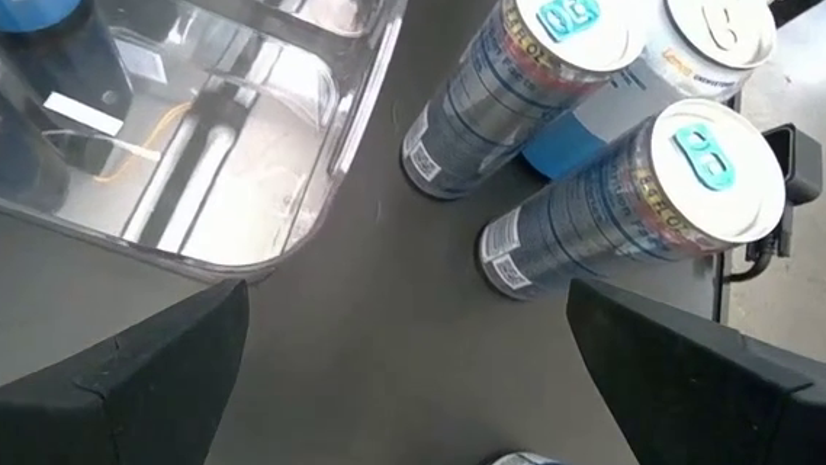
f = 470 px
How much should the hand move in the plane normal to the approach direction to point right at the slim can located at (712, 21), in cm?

right: 13.2 centimeters, up: 6.7 centimeters

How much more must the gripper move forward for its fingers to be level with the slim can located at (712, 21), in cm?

about 11.2 centimeters

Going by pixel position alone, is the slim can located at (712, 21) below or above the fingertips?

above

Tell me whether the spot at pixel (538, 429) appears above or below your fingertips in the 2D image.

below

